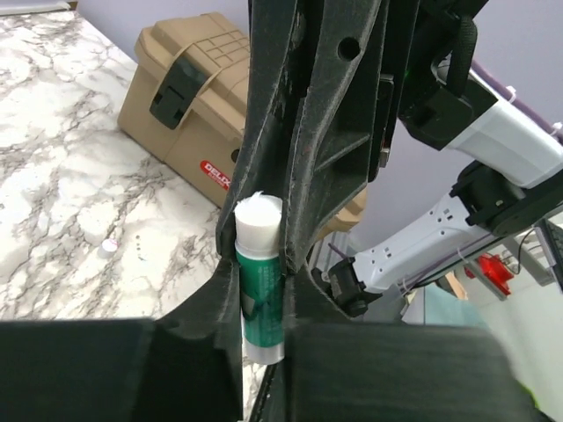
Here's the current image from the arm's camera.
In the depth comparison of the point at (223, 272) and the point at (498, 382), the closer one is the point at (498, 382).
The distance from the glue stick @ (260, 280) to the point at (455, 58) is 21 cm.
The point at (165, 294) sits 49 cm from the camera.
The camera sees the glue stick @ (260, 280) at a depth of 12 cm.
